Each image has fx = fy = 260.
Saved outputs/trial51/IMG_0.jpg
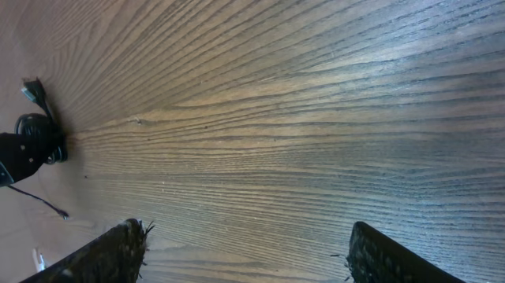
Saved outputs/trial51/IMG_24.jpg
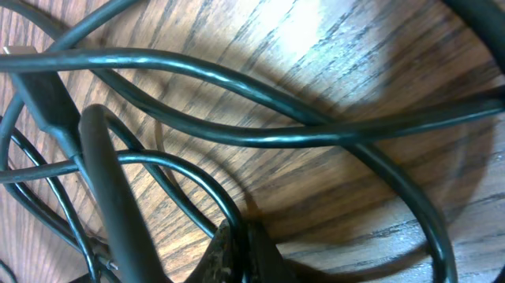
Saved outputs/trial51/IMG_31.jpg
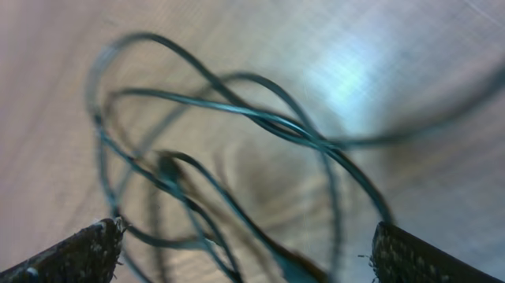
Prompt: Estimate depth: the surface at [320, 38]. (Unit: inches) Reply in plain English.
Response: About 5.4 inches.

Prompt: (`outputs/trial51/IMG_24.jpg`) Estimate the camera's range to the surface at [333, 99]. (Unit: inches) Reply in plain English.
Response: Around 2.6 inches.

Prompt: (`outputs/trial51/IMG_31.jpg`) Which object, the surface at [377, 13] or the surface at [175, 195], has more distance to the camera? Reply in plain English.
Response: The surface at [175, 195] sits farther back.

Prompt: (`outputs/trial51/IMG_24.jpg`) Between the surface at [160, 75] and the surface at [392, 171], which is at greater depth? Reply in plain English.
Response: The surface at [160, 75] is deeper.

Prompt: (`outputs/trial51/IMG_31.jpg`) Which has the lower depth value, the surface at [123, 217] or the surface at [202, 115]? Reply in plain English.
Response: The surface at [202, 115] is closer.

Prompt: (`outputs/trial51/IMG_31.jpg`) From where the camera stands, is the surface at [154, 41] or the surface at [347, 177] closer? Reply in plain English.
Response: The nearer one is the surface at [347, 177].

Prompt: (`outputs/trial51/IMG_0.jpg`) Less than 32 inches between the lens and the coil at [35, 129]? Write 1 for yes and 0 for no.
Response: 1

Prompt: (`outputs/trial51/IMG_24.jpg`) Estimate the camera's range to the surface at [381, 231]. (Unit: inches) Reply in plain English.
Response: 2.9 inches, roughly.

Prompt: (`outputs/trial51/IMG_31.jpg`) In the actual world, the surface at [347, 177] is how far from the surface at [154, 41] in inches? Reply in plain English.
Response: 6.4 inches or so.

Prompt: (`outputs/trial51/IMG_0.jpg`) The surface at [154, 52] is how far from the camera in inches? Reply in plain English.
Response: About 10.1 inches from the camera.

